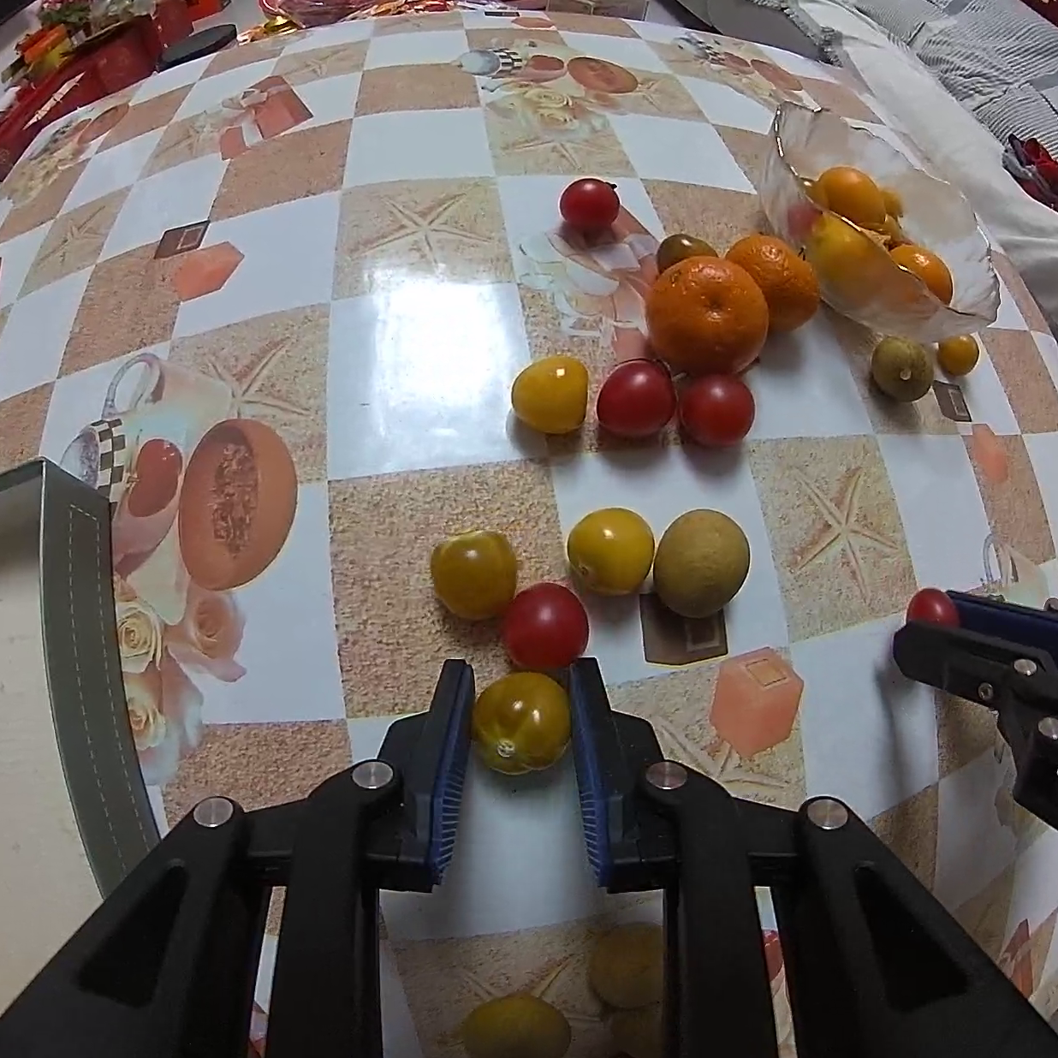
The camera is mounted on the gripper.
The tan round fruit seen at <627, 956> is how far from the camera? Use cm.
10.0 cm

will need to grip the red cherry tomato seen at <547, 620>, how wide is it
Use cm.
2.0 cm

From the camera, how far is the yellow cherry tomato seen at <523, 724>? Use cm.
11.1 cm

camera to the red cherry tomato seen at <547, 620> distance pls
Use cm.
12.1 cm

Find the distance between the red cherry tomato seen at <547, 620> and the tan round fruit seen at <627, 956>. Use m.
0.091 m

